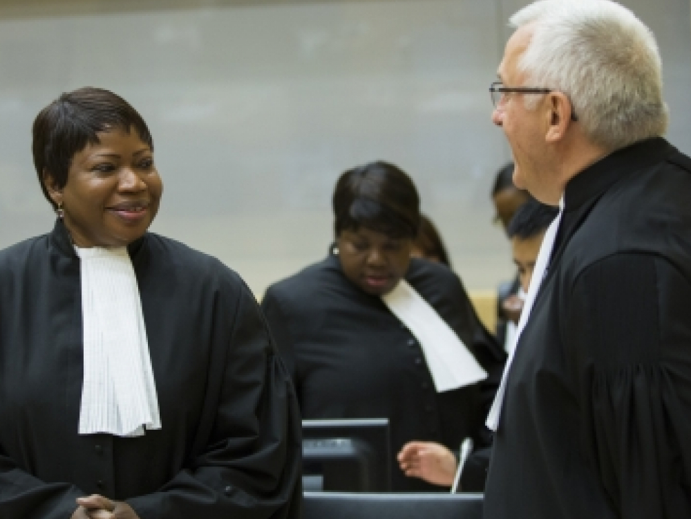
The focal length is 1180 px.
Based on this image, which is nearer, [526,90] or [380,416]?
[526,90]

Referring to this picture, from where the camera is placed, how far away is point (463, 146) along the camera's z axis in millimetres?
6784

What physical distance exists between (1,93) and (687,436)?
608cm

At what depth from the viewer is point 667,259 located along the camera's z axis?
179 cm

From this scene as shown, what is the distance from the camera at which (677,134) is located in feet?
20.8

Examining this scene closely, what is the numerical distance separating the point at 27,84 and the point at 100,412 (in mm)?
5082

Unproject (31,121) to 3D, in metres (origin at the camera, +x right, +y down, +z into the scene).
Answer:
(-1.85, -0.81, 6.95)

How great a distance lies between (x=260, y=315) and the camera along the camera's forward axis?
101 inches

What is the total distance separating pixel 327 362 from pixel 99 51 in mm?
3956

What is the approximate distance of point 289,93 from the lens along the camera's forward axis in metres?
6.95

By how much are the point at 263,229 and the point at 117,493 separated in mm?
4663

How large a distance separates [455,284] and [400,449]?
0.65 metres

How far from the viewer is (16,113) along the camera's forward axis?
708 cm

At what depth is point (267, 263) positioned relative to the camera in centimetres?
698

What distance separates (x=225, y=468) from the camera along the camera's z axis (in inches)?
93.8

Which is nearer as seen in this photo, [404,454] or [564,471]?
[564,471]

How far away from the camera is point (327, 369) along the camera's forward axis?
3593mm

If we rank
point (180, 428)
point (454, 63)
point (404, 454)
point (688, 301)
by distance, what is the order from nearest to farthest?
point (688, 301), point (180, 428), point (404, 454), point (454, 63)

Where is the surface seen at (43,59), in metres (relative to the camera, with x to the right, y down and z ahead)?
(-1.80, -1.19, 7.03)

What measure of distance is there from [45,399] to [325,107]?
4705mm

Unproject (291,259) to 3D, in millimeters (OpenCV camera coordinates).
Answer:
(-321, -2, 6984)

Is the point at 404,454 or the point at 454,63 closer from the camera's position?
the point at 404,454

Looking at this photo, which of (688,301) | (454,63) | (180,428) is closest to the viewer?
(688,301)
